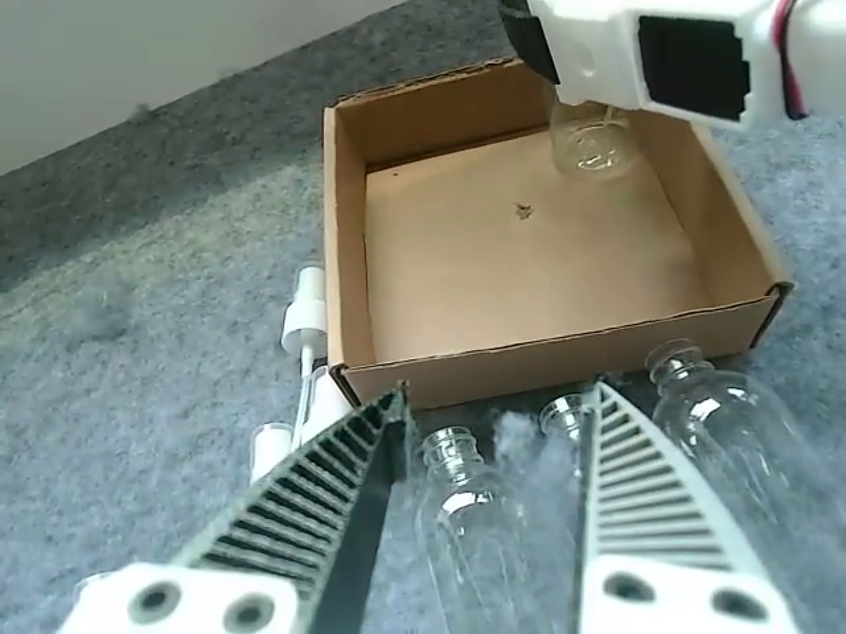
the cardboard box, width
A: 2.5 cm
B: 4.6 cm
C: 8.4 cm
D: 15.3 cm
D
